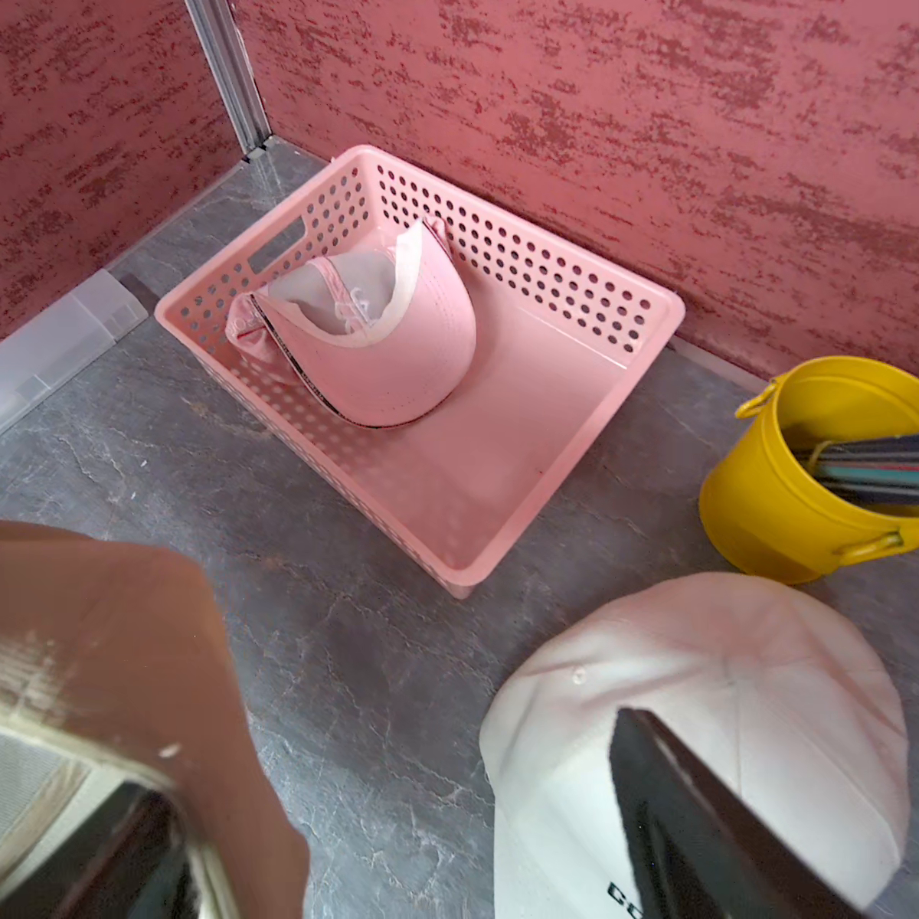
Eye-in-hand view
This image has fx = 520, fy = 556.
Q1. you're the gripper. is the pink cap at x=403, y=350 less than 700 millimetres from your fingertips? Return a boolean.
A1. true

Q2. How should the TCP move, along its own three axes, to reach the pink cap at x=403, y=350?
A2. left by 11 millimetres; down by 42 millimetres; forward by 380 millimetres

